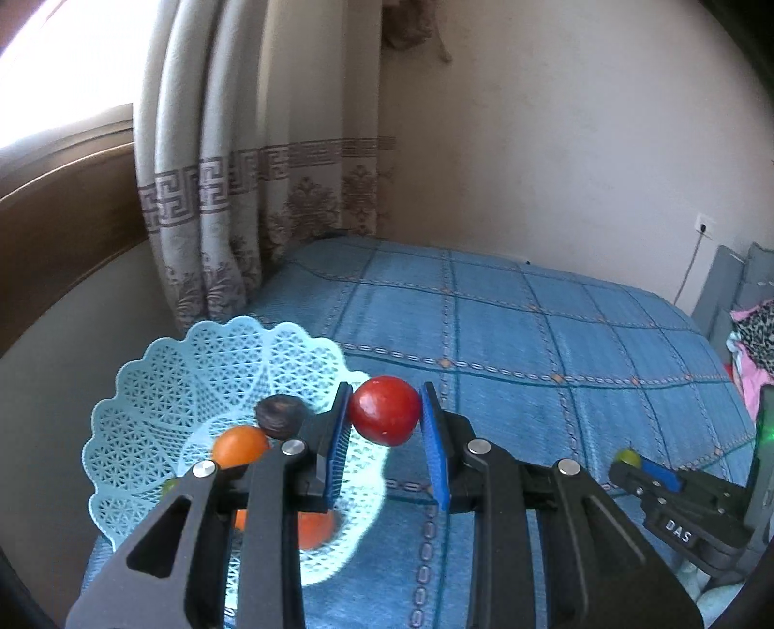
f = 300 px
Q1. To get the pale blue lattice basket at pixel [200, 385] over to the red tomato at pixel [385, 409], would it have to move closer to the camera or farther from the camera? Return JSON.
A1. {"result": "closer"}

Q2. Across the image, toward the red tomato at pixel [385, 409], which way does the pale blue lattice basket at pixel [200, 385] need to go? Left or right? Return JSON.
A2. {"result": "right"}

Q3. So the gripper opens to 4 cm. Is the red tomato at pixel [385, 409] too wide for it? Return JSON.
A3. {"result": false}

